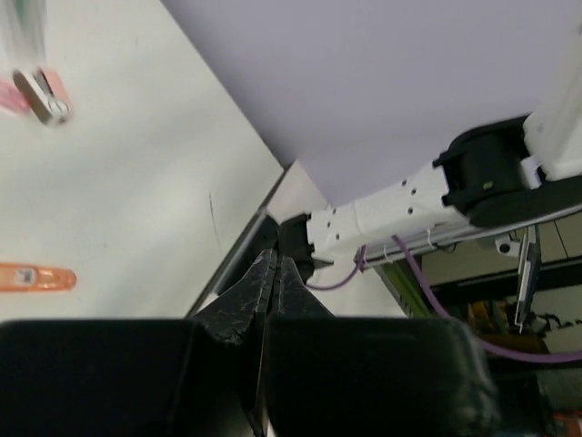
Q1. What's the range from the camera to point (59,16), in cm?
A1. 46.9 cm

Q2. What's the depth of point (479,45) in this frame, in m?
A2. 0.558 m

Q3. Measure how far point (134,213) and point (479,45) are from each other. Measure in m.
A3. 0.578 m

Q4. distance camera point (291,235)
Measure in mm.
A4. 523 mm

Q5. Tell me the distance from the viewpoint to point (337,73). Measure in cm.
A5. 65.6 cm

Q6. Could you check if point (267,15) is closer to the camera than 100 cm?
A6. Yes

